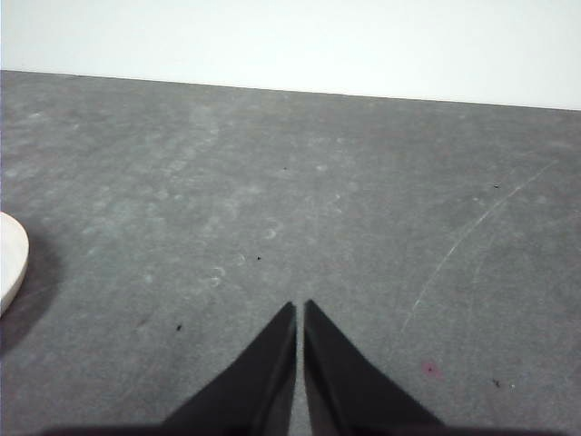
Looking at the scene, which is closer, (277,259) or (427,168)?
(277,259)

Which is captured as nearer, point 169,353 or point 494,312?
point 169,353

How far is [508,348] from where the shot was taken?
263mm

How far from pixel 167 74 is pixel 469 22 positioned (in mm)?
502

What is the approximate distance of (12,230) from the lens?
30.9 centimetres

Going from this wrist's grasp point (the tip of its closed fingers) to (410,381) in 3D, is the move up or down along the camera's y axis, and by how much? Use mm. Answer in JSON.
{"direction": "down", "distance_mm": 66}

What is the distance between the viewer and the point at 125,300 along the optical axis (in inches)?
11.31

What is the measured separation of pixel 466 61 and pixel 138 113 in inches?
19.94

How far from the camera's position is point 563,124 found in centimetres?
60.7

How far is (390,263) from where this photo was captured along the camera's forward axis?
0.329 meters

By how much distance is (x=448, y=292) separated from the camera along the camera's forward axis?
305 millimetres

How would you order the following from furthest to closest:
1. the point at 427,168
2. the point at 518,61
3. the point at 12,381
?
the point at 518,61 → the point at 427,168 → the point at 12,381

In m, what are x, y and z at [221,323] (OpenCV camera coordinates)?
(-0.050, 0.071, 0.272)

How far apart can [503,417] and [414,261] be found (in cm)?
13.3

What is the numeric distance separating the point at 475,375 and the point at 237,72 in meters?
0.613

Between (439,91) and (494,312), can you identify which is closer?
(494,312)

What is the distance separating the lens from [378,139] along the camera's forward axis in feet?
1.790

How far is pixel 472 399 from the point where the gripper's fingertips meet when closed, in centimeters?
16.3

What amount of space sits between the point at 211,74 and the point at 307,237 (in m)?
0.475

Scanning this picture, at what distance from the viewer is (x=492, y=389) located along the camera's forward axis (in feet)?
0.779

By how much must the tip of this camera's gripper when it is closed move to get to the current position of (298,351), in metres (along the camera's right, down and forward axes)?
(-0.001, 0.054, 0.131)

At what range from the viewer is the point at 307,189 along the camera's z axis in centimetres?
42.9

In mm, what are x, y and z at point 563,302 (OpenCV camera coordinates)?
(192, 62, 298)

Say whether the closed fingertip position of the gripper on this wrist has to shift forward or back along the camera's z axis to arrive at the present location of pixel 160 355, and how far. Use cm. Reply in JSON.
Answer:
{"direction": "forward", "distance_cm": 12.6}

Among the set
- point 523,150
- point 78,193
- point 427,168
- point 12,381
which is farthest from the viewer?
point 523,150

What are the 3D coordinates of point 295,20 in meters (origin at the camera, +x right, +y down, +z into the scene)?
(-0.004, -0.310, 0.649)

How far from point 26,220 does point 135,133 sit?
0.682 feet
